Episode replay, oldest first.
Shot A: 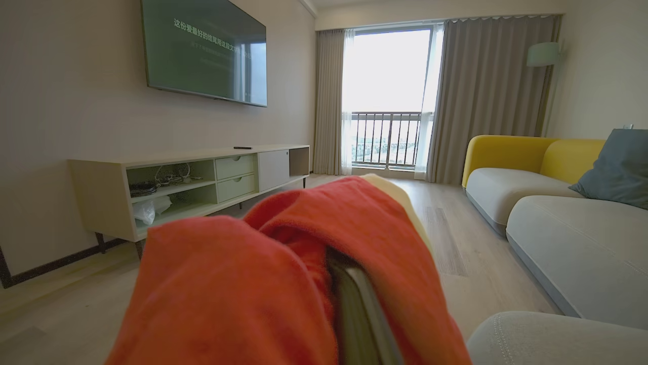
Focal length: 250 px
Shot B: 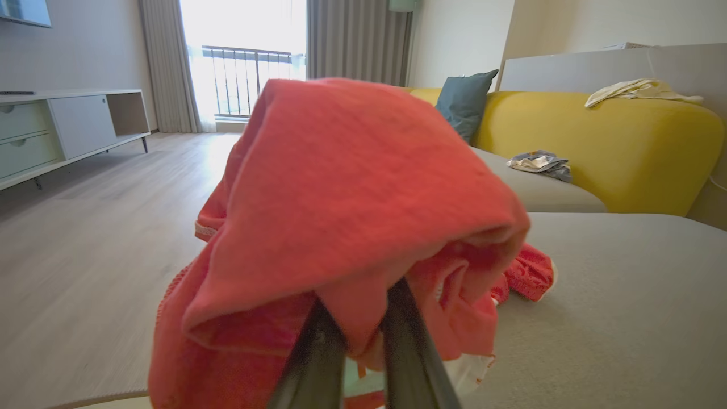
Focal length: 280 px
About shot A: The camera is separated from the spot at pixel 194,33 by 1.61 m.
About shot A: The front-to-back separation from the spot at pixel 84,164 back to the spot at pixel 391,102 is 2.52 m.
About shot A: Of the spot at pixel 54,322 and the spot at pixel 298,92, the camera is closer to the spot at pixel 54,322.
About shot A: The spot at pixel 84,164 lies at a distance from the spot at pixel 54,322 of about 0.66 m.
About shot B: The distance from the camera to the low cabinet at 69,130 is 1.46 m.
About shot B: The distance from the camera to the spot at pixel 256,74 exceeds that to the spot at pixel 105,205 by 2.07 m.
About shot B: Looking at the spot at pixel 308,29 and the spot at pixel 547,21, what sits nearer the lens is the spot at pixel 547,21.
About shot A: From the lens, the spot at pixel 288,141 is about 3.13 m away.
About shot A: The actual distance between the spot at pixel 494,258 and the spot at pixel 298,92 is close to 2.77 m.
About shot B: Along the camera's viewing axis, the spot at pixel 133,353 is 0.66 m out.
